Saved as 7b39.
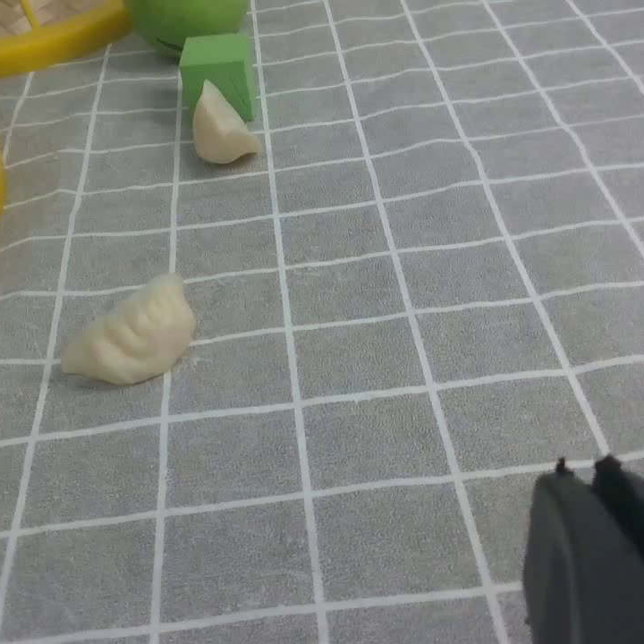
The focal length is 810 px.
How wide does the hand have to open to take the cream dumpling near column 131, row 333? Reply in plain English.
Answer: For the cream dumpling near column 131, row 333, the width is 1.2 in.
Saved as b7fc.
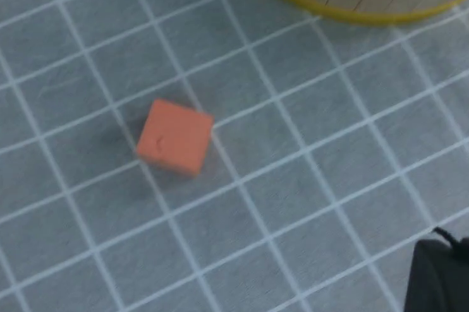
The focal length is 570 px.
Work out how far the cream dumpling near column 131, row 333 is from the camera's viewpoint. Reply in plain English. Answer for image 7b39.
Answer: From the lens, the cream dumpling near column 131, row 333 is about 11.8 in away.
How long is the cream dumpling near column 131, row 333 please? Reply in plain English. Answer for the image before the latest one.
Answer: The longest side of the cream dumpling near column 131, row 333 is approximately 1.9 in.
